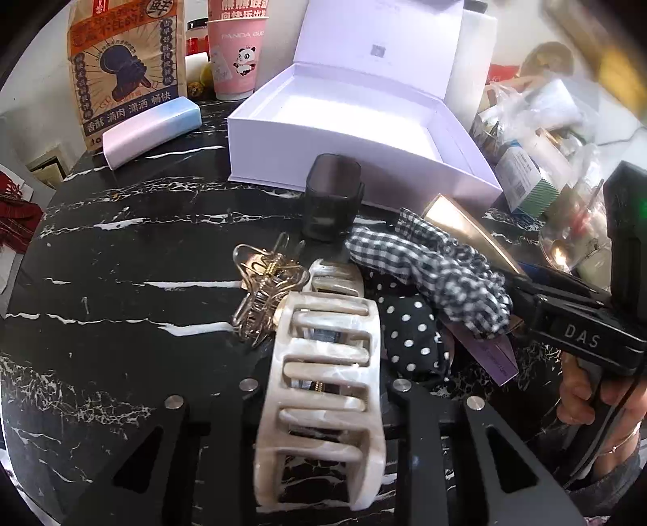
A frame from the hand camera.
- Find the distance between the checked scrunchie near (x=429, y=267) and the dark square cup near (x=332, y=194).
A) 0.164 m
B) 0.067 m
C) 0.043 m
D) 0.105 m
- B)
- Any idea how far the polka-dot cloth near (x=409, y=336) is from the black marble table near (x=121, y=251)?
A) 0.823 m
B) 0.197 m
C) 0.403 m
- B)
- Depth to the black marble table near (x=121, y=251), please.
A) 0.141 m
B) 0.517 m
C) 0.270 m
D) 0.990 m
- A)
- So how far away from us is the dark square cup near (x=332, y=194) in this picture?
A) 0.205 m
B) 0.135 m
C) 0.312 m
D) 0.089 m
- B)
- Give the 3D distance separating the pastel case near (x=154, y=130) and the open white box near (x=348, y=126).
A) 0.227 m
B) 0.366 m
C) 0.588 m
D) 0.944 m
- A)
